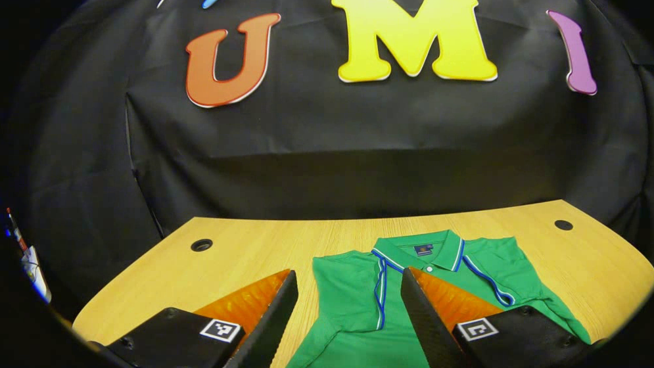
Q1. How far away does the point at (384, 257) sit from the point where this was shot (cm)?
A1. Maybe 31.8 centimetres.

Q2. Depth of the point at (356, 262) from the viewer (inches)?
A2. Close to 12.7 inches.

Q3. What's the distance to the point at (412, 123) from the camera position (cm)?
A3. I'd estimate 37.5 centimetres.

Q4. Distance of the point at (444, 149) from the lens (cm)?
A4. 38.8 centimetres.

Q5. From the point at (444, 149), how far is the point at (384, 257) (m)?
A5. approx 0.280 metres

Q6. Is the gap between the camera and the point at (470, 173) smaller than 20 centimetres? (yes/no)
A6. no

